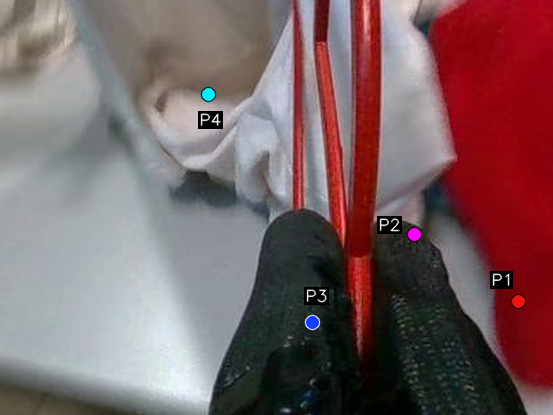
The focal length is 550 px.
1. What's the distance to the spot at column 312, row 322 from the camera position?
Approximately 6.4 cm.
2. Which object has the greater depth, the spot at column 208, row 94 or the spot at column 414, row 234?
The spot at column 208, row 94.
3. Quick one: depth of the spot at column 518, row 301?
Approximately 20.5 cm.
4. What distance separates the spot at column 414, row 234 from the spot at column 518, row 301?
Approximately 14.2 cm.
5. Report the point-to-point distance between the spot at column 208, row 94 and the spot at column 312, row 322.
Approximately 29.4 cm.
